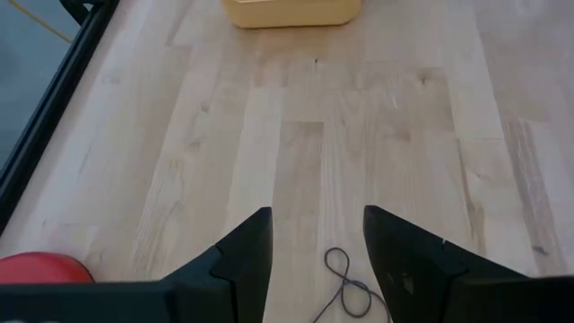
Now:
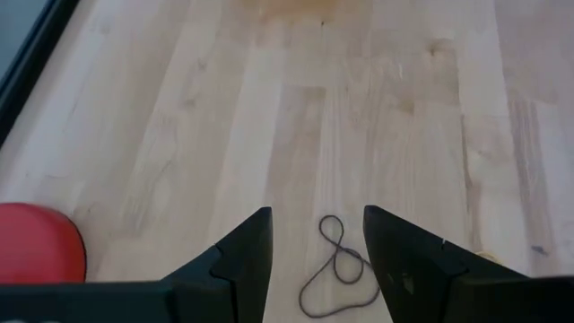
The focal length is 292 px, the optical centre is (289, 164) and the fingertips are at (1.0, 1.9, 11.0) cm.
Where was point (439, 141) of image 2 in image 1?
[437, 166]
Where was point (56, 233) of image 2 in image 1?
[70, 280]
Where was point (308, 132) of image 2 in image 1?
[308, 166]
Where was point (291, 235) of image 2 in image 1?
[297, 269]
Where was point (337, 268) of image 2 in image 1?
[345, 301]
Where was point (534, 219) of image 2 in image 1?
[540, 237]
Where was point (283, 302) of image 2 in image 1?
out of view
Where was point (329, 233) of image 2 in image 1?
[335, 266]
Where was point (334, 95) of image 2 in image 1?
[331, 128]
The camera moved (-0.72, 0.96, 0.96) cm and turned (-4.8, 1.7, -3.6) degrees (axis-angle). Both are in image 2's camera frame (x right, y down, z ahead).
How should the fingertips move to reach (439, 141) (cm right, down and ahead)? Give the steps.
Same point in image 1: (437, 166)
Lens distortion: small
Corrected for the turn = (437, 166) rotated by (4.8, -1.7, 3.6) degrees = (427, 151)
Parallax in x = 427 − 439 = -12 px
Pixels from centre = 427 − 289 = 138 px
Depth = (focal length × move right − pixels from centre × move ahead) ÷ parallax = (292 × (-0.72) − 138 × 0.96) ÷ (-12) = (-210.24 − 132.48) ÷ (-12) = -342.72 ÷ (-12) = 28.6 cm
Right of the camera = (x − centre x) × depth ÷ focal length = (439 − 289) × 28.6 ÷ 292 = 14.7 cm
Down from the camera = (y − centre y) × depth ÷ focal length = (141 − 164) × 28.6 ÷ 292 = -2.3 cm
Offset = (right, down, depth) − fingertips = (14.7, -2.3, 28.6) − (1.0, 1.9, 11.0) = (13.7, -4.2, 17.6) cm
If I closed now, would that point be between the fingertips? no
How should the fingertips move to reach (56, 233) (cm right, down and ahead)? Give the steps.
Same point in image 1: (70, 280)
Lens distortion: small
Corrected for the turn = (70, 280) rotated by (4.8, -1.7, 3.6) degrees = (56, 241)
Parallax in y = 241 − 233 = 8 px, too small to triangulate
Estimated depth ≈ 25.5 cm
Right of the camera ≈ -20.6 cm
Down from the camera ≈ 6.1 cm
Offset = (right, down, depth) − fingertips = (-20.6, 6.1, 25.5) − (1.0, 1.9, 11.0) = (-21.6, 4.2, 14.5) cm
If I closed now, would that point be between the fingertips? no
